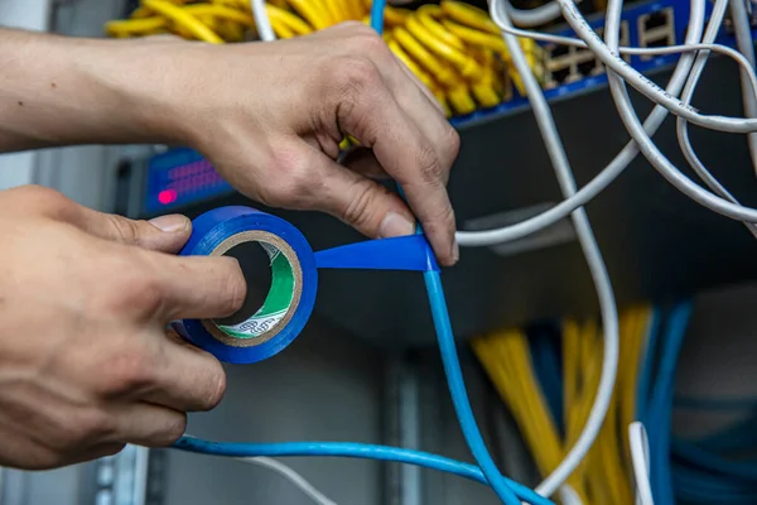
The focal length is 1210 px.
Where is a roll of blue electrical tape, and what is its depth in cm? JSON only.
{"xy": [280, 293], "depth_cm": 52.7}
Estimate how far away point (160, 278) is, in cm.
46.9
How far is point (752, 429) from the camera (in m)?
0.76
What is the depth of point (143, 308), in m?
0.47
